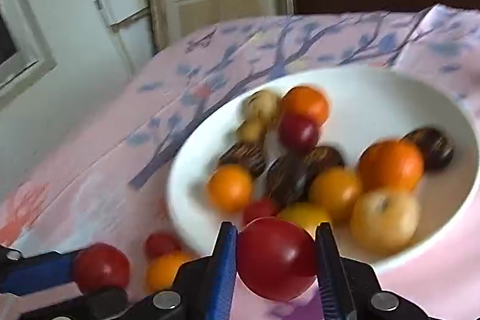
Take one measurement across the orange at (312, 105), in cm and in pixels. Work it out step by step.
Physical size ≈ 4.3 cm
Endpoints: (285, 94), (329, 112)
Size in pixels = √((329 − 285)² + (112 − 94)²) = 48 px
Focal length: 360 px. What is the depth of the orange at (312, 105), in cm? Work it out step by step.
Distance from the camera = focal length × physical size ÷ size in pixels = 360 × 4.3 ÷ 48 = 32.2 cm
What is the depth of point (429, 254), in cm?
21.5
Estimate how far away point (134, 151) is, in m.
0.395
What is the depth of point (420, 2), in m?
0.973
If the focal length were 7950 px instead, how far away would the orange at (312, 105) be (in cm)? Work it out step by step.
Distance from the camera = focal length × physical size ÷ size in pixels = 7950 × 4.3 ÷ 48 = 712.2 cm
